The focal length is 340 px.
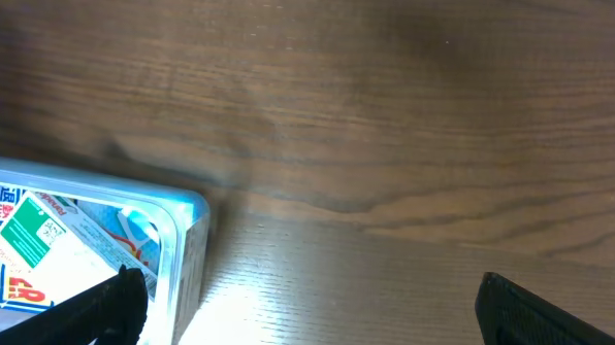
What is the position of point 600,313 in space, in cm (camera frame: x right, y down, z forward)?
(24.0, 11.6, 26.9)

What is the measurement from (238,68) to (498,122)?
0.21 meters

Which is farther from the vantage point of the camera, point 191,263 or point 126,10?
point 126,10

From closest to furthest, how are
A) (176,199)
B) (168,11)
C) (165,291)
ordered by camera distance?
(165,291) → (176,199) → (168,11)

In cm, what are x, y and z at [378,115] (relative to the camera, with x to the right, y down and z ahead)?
(5.5, -4.4, 26.2)

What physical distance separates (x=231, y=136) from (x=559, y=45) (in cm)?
26.4

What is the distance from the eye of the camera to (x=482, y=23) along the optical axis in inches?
10.05

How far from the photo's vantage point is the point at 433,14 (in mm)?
256

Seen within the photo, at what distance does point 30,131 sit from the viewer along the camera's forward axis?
267 mm

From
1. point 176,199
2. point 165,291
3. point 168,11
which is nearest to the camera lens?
point 165,291

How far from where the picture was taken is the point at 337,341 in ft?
0.90

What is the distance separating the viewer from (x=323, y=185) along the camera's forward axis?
0.27 m

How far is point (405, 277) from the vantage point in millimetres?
270

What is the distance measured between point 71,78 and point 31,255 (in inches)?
5.42

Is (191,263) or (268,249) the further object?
(268,249)

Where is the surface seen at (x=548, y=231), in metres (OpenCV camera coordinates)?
(0.194, 0.047, 0.265)

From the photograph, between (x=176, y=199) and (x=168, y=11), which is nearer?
(x=176, y=199)

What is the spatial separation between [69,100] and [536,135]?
36.9cm

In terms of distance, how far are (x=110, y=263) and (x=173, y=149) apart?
3.72 inches

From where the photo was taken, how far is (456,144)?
26.2cm

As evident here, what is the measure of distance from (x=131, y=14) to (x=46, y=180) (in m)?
0.14

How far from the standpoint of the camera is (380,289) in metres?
0.27

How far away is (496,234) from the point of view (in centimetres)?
26.6
